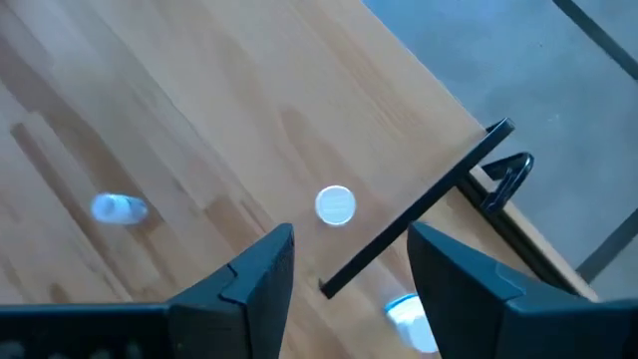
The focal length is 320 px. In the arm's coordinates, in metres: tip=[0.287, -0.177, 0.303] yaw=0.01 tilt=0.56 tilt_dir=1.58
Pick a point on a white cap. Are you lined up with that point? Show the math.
White cap: at (335, 203)
Spot straight below the gripper: (338, 240)
Gap right in the image ≈ -0.004 m
Gap up in the image ≈ 0.023 m
Image right, in the arm's axes = (cos(yaw), sin(yaw)) = (cos(0.01), sin(0.01)) = (1.000, 0.010)
Image up, in the arm's axes = (-sin(yaw), cos(yaw)) = (-0.010, 1.000)
Move = gap right · image right + gap up · image up = -0.004 · (1.000, 0.010) + 0.023 · (-0.010, 1.000) = (-0.004, 0.023) m
Target = tip + move = (0.287, -0.177) + (-0.004, 0.023) = (0.283, -0.154) m
Length of the move = √((-0.004)² + 0.023²) = 0.023 m
Lined up (within 0.02 m)? 0.023 ≥ 0.02, so no
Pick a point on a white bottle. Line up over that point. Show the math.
White bottle: at (116, 208)
Spot straight below the gripper: (338, 240)
Gap right in the image ≈ -0.244 m
Gap up in the image ≈ 0.034 m
Image right, in the arm's axes = (cos(yaw), sin(yaw)) = (cos(0.01), sin(0.01)) = (1.000, 0.010)
Image up, in the arm's axes = (-sin(yaw), cos(yaw)) = (-0.010, 1.000)
Move = gap right · image right + gap up · image up = -0.244 · (1.000, 0.010) + 0.034 · (-0.010, 1.000) = (-0.244, 0.032) m
Target = tip + move = (0.287, -0.177) + (-0.244, 0.032) = (0.043, -0.145) m
Length of the move = √((-0.244)² + 0.032²) = 0.246 m
Lined up before the move (within 0.02 m)? 0.246 ≥ 0.02, so no
